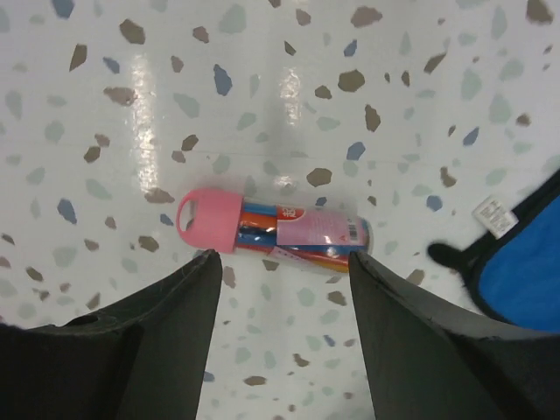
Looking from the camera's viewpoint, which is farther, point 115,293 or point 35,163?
point 115,293

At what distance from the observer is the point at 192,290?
102 mm

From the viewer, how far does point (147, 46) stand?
8.50 inches

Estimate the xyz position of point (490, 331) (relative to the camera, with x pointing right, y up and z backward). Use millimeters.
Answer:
(41, -23, -68)

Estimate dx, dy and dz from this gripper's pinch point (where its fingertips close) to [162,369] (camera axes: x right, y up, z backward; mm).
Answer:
(-27, -18, 71)

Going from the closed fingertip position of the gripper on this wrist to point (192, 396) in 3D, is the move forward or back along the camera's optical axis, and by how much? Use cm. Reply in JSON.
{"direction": "back", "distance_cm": 4.5}

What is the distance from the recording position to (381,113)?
0.814ft

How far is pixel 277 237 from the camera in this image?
0.746 feet

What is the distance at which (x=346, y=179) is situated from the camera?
10.34 inches

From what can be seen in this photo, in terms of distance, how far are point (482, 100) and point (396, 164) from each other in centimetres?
7.7

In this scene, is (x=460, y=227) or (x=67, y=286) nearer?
(x=67, y=286)

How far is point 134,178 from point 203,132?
0.197ft

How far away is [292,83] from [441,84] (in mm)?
108

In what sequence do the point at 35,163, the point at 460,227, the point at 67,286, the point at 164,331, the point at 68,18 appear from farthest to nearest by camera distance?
the point at 460,227 > the point at 67,286 > the point at 35,163 > the point at 68,18 > the point at 164,331

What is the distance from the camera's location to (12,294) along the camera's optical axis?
10.40 inches

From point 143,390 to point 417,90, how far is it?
0.248 m

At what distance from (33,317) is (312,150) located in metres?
0.258

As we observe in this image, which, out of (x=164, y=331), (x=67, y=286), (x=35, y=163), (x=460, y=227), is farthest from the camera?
(x=460, y=227)

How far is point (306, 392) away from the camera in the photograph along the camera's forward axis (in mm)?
336

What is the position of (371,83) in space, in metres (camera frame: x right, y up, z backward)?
(0.059, 0.092, -0.240)

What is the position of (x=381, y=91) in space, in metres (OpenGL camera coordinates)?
(0.067, 0.088, -0.243)

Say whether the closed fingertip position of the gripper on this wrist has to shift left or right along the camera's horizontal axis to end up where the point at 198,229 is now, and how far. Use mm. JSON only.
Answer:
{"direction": "left", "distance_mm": 55}

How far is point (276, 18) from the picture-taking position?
21.9 cm

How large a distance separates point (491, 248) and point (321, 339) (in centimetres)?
16.9

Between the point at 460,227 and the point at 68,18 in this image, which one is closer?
the point at 68,18

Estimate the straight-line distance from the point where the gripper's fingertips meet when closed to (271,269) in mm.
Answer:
137

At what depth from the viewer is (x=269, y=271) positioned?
0.283m
